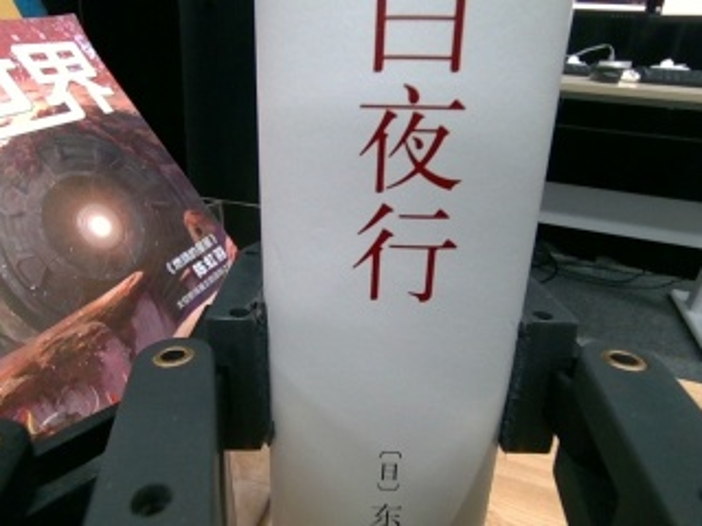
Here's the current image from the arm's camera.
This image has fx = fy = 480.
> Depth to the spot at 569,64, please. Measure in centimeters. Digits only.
139.3
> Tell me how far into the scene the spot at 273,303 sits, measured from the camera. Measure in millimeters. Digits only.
77
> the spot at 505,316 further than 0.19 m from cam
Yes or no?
no
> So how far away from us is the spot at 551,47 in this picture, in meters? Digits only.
0.062
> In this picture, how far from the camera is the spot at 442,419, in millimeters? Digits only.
78
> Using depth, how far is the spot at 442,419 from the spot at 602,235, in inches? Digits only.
81.1
